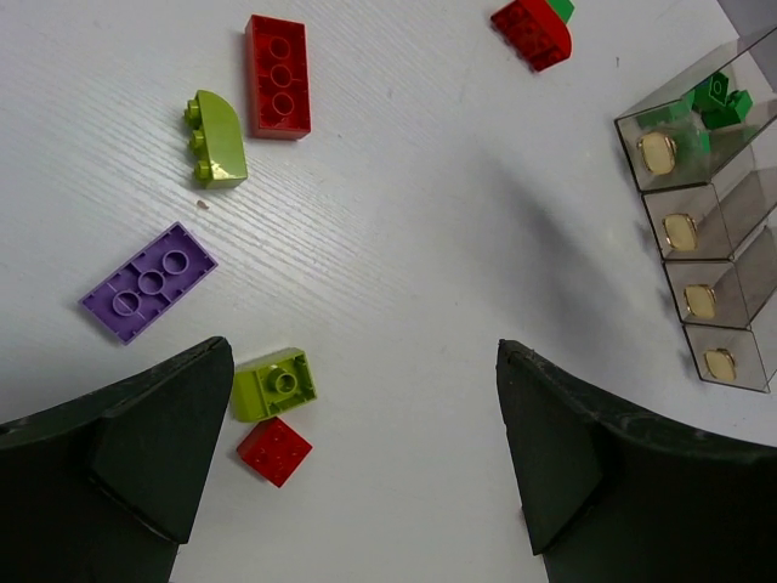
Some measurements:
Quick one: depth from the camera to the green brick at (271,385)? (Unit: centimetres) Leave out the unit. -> 28.9
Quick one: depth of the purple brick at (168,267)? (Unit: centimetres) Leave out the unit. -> 25.5
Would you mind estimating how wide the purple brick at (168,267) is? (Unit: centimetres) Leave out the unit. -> 3.0
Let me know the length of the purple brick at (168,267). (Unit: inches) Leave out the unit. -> 2.4
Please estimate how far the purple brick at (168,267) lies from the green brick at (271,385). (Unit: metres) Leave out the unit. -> 0.091
